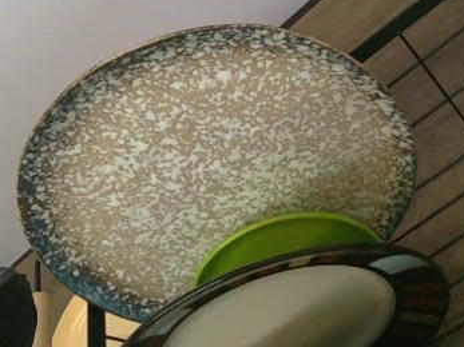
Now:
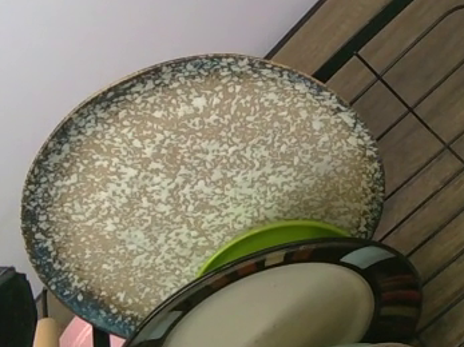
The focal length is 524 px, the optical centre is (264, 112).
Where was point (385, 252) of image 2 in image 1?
[418, 260]
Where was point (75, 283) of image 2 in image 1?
[72, 258]
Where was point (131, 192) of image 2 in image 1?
[140, 168]
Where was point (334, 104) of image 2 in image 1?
[374, 90]
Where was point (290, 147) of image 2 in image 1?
[318, 132]
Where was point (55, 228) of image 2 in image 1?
[54, 200]
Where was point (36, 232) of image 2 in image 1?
[33, 204]
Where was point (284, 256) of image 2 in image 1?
[310, 260]
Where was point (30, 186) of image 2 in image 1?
[28, 154]
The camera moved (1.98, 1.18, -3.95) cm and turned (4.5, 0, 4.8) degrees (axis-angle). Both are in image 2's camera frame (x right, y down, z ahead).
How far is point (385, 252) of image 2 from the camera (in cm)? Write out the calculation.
Match in image 1: (418, 260)
Lens distortion: small
With the camera's turn undone = (418, 260) rotated by (-4.5, 0, -4.8) degrees = (436, 292)
Disparity in x = 436 - 385 = 51 px
Pixels from centre = 436 - 264 = 172 px
Depth = (focal length * move right - pixels from centre * move ahead) / disparity = (524 * 1.98 - 172 * (-3.95)) / 51 = (1037.52 - (-679.4)) / 51 = 1716.92 / 51 = 33.7 cm
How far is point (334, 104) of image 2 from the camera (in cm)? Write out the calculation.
Match in image 1: (374, 90)
Lens distortion: small
With the camera's turn undone = (374, 90) rotated by (-4.5, 0, -4.8) degrees = (373, 122)
Disparity in x = 373 - 334 = 39 px
Pixels from centre = 373 - 264 = 109 px
Depth = (focal length * move right - pixels from centre * move ahead) / disparity = (524 * 1.98 - 109 * (-3.95)) / 39 = (1037.52 - (-430.55)) / 39 = 1468.07 / 39 = 37.6 cm
